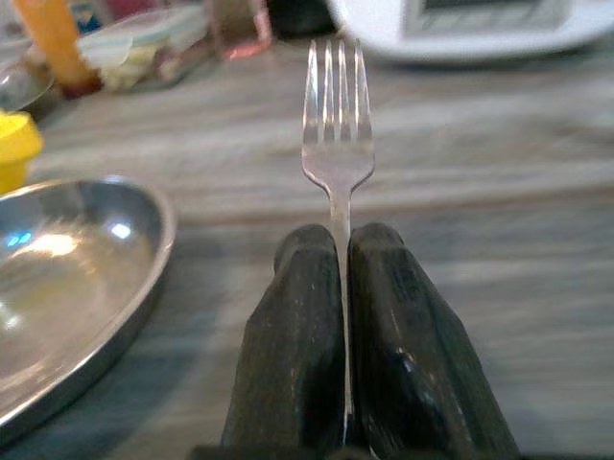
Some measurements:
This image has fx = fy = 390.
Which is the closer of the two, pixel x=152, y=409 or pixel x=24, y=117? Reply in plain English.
Comparing how far pixel x=152, y=409 and pixel x=24, y=117 are from the camera, the nearer is pixel x=152, y=409.
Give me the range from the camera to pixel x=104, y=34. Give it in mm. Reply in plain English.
The estimated depth of pixel x=104, y=34 from the camera is 417 mm.
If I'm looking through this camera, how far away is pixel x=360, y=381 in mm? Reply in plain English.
Looking through the camera, pixel x=360, y=381 is about 70 mm away.
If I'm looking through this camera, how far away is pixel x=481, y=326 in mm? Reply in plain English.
The range from the camera to pixel x=481, y=326 is 141 mm.
